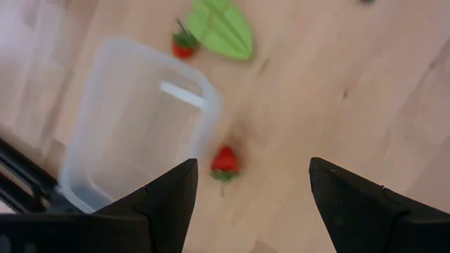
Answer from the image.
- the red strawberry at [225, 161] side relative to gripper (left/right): left
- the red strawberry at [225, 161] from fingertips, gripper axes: left 1.3 cm; down 7.5 cm; forward 14.7 cm
